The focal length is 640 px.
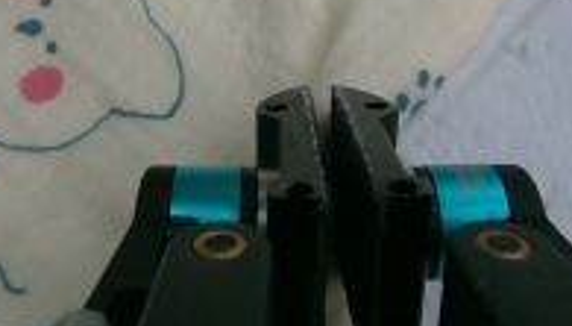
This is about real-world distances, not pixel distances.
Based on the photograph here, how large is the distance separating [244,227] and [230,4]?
6.7 cm

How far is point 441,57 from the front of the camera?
0.413 feet

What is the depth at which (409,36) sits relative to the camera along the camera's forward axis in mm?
127

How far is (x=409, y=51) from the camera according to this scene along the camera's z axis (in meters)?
0.126

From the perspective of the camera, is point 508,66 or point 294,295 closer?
point 294,295

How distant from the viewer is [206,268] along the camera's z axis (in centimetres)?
6.5

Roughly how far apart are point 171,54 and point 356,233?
57 millimetres

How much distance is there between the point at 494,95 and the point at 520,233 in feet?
0.191

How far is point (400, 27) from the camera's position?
0.128 metres

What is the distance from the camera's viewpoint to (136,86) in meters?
0.117

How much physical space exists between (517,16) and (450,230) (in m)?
0.073

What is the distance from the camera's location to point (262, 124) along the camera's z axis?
0.307 ft

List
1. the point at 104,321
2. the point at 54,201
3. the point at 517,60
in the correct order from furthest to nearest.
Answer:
the point at 517,60 → the point at 54,201 → the point at 104,321

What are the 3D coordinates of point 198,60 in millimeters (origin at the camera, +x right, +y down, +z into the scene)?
(-17, -20, 121)

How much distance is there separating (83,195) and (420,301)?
6.0 centimetres

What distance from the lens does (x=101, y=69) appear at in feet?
0.387

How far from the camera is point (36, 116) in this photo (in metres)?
0.113

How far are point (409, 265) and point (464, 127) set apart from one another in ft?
0.169

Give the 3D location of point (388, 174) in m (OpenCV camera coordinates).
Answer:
(0.012, 0.001, 0.077)

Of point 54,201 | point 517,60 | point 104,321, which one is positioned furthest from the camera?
point 517,60

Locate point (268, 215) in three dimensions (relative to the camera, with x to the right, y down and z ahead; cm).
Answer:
(-0.2, 0.6, 7.7)

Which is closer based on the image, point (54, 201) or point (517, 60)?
point (54, 201)

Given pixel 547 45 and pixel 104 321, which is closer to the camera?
pixel 104 321
